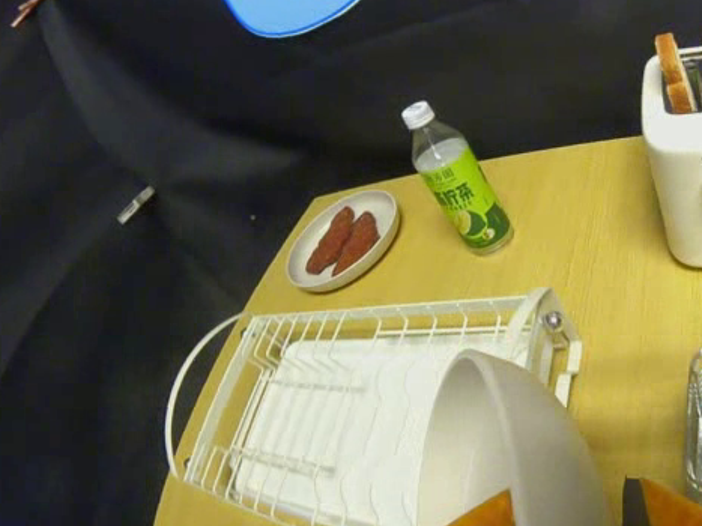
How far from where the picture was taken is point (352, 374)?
533mm

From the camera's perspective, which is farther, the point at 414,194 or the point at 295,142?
the point at 295,142

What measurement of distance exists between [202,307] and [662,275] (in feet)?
3.286

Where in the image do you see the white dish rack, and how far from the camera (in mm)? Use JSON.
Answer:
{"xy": [338, 411], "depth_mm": 511}

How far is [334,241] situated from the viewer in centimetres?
74.8

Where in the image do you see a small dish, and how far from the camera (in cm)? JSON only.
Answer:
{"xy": [344, 239], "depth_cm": 73.2}

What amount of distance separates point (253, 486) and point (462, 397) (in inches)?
16.86

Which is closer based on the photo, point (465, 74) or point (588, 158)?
point (588, 158)

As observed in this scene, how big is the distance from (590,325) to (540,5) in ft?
1.557

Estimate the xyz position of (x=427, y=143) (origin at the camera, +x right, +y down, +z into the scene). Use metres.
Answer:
(0.070, -0.137, 0.483)

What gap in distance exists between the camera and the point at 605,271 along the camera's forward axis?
1.446 feet

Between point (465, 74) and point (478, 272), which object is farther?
point (465, 74)

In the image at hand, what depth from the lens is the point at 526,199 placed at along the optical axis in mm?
596

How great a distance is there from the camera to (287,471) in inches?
19.69

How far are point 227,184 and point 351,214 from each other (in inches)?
15.50

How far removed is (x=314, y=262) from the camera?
2.447ft

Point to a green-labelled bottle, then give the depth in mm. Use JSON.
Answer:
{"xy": [460, 181], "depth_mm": 492}

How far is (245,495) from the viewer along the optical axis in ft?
1.734

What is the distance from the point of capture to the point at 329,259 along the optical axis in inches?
28.45

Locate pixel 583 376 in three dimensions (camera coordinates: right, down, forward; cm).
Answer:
(19.5, 11.4, 37.8)

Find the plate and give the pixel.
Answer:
(532, 501)
